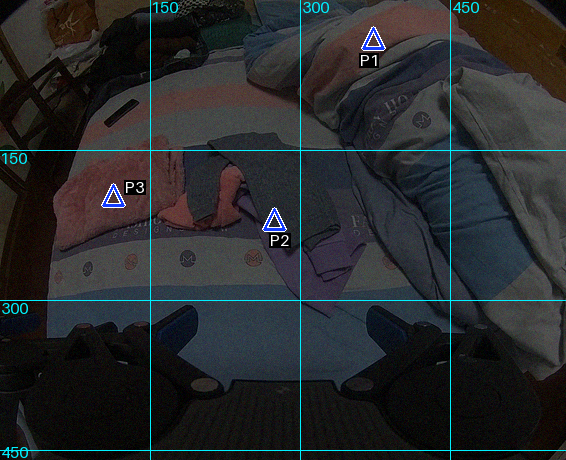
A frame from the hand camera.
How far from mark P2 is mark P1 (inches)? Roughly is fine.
18in.
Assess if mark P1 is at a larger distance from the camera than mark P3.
No.
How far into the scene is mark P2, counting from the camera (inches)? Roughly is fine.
19in.
